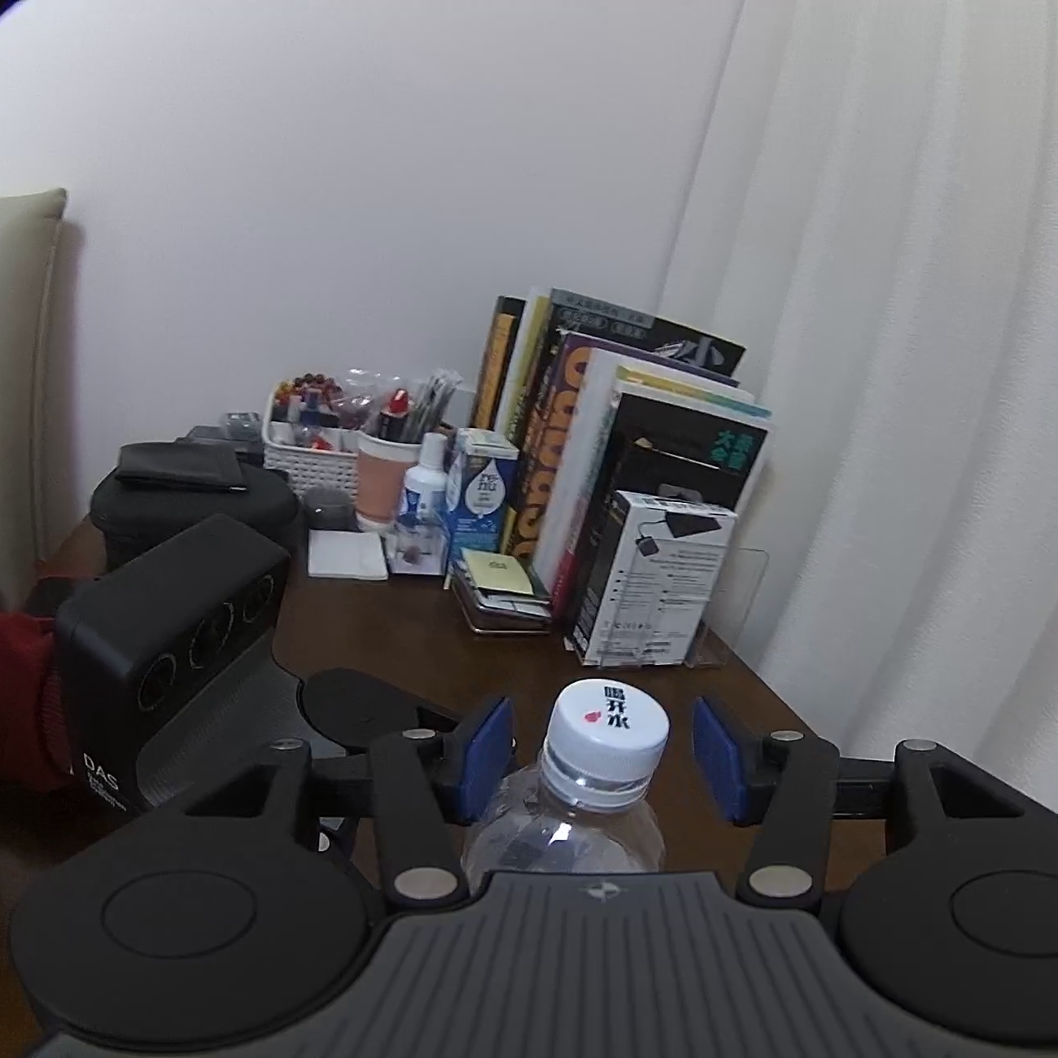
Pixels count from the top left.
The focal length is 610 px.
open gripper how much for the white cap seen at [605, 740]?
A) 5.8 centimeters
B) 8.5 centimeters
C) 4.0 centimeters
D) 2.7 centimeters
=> D
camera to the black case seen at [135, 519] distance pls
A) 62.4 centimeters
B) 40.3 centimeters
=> B
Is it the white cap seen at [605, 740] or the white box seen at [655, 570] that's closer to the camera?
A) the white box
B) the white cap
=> B
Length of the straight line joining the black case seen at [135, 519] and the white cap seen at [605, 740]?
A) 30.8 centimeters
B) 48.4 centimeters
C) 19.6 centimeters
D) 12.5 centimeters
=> B
